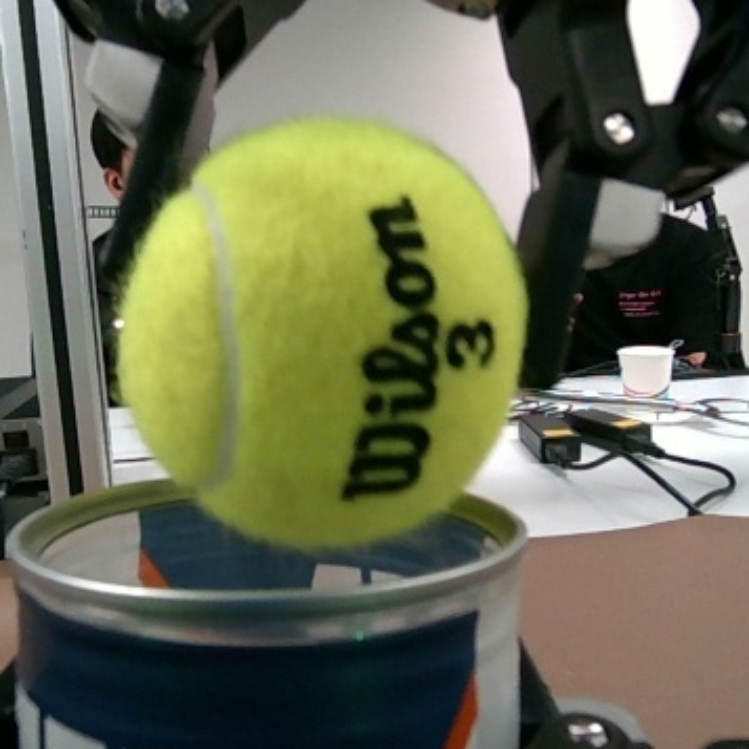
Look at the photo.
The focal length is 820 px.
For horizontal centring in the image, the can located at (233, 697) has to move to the right.
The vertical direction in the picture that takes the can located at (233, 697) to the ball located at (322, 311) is up.
